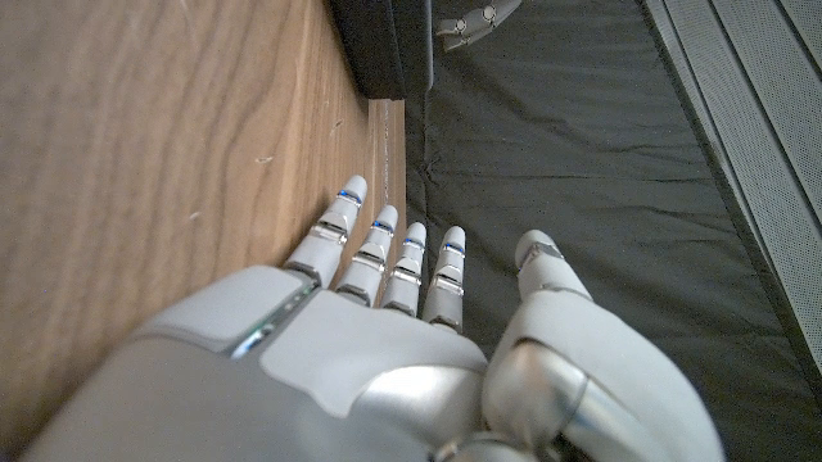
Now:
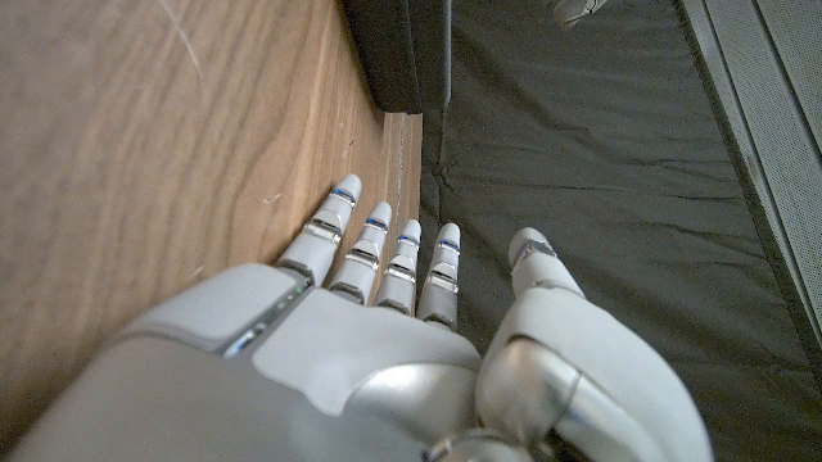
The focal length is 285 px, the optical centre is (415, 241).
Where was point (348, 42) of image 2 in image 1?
[330, 25]
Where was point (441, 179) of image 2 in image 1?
[426, 175]
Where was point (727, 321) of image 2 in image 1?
[705, 294]
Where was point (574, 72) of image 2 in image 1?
[548, 67]
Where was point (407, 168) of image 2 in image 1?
[392, 163]
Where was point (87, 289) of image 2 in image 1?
[83, 205]
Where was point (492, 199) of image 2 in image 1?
[477, 192]
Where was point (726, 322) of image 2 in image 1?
[704, 295]
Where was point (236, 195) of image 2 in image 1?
[229, 148]
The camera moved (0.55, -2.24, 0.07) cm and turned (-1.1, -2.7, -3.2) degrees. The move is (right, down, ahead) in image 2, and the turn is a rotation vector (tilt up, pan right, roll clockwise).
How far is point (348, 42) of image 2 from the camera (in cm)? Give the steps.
Match in image 1: (330, 25)
Lens distortion: small, but non-square pixels can throw off triangulation
Estimated depth ≈ 24.4 cm
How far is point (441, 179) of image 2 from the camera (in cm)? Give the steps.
Match in image 1: (426, 175)
Lens distortion: small
Without the rotation = (426, 175) rotated by (1.1, 2.7, 3.2) degrees = (443, 170)
Disparity in y = 170 - 179 = -9 px, too small to triangulate
Estimated depth ≈ 73.6 cm
